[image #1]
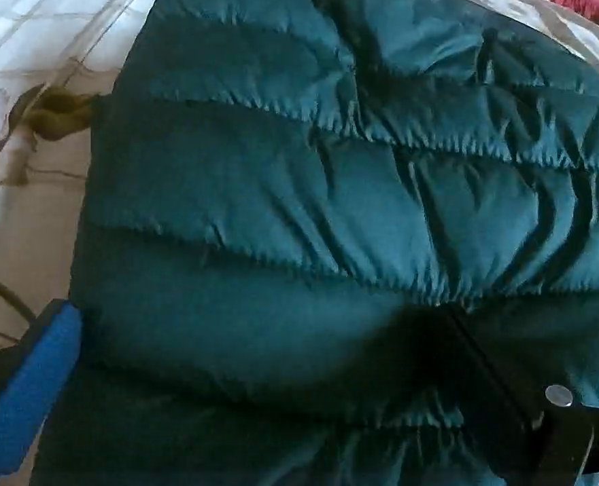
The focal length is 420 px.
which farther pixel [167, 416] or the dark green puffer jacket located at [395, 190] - The dark green puffer jacket located at [395, 190]
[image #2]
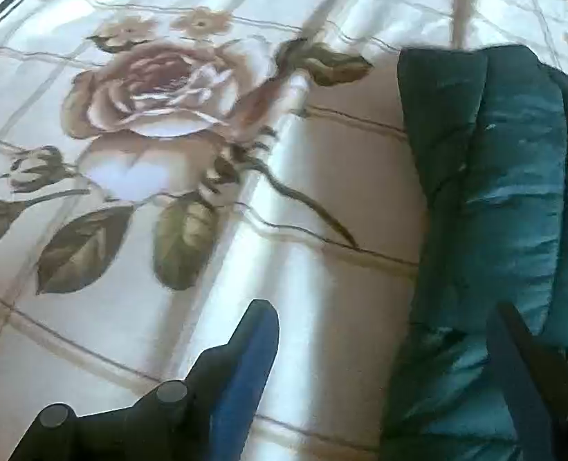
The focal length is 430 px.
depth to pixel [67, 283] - 206 millimetres
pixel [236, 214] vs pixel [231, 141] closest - Pixel [236, 214]
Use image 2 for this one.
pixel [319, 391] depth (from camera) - 175 millimetres
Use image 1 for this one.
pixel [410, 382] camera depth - 103 millimetres
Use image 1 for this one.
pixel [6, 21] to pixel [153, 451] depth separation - 193 millimetres
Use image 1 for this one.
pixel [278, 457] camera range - 91 millimetres
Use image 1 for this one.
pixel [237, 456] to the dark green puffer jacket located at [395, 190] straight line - 80 millimetres
